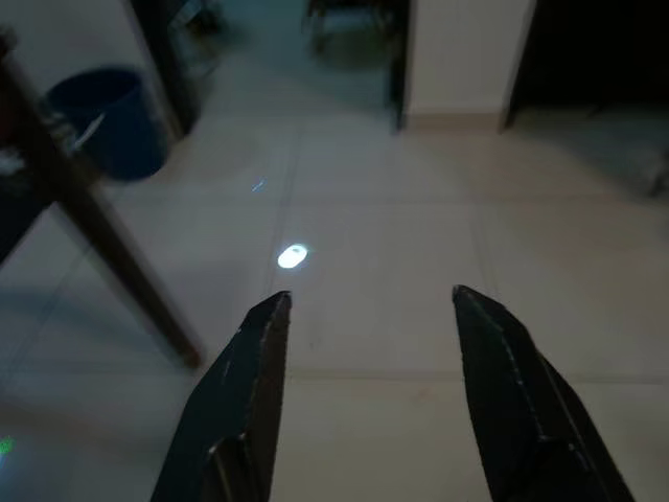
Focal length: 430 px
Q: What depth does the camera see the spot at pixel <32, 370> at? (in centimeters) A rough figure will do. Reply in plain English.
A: Seen from the camera, the spot at pixel <32, 370> lies at a depth of 90 cm.
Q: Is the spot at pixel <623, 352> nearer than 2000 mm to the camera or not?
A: Yes.
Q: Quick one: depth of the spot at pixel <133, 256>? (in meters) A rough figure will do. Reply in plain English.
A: The z-distance from the camera to the spot at pixel <133, 256> is 0.68 m.
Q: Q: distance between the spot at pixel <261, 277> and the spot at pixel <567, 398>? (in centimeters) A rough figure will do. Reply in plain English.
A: The Euclidean distance from the spot at pixel <261, 277> to the spot at pixel <567, 398> measures 100 cm.
